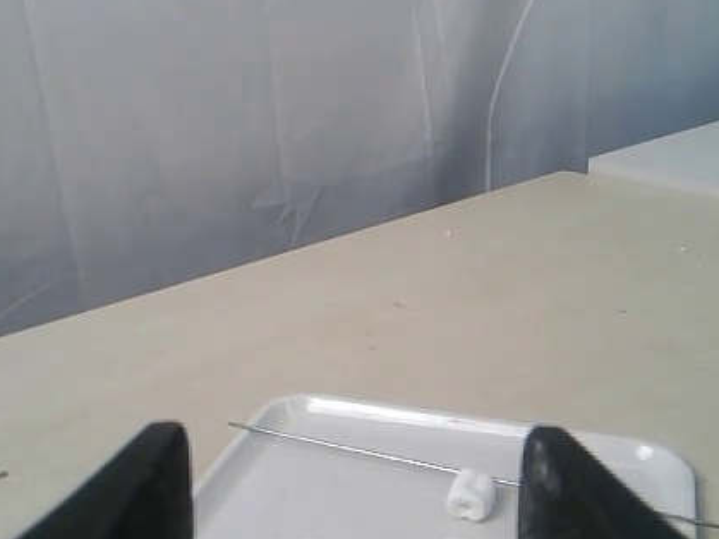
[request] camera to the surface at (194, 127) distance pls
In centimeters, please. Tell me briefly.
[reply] Seen from the camera, the surface at (194, 127) lies at a depth of 87.8 cm.
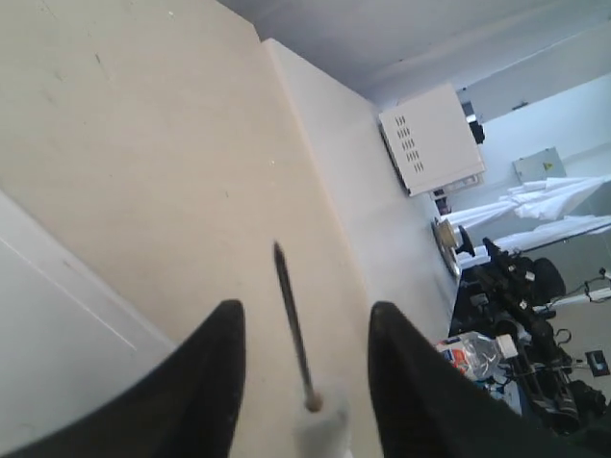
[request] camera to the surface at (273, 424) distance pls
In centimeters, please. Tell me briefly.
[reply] Seen from the camera, the surface at (273, 424) lies at a depth of 44.2 cm.
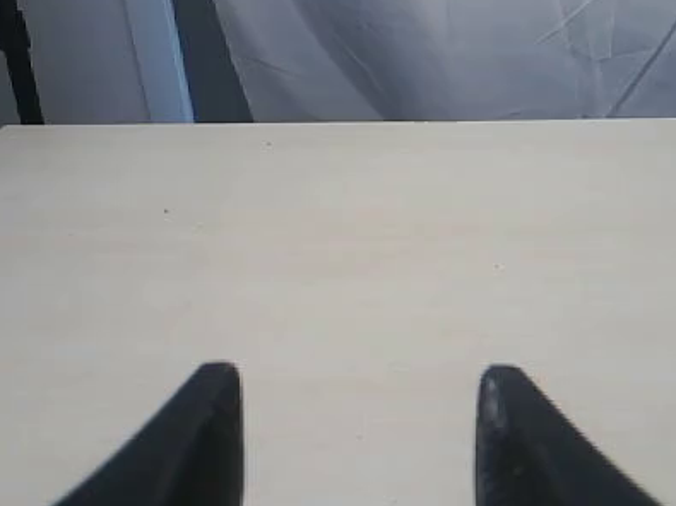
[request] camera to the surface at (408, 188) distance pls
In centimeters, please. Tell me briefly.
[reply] Seen from the camera, the surface at (408, 188) lies at a depth of 59.2 cm.
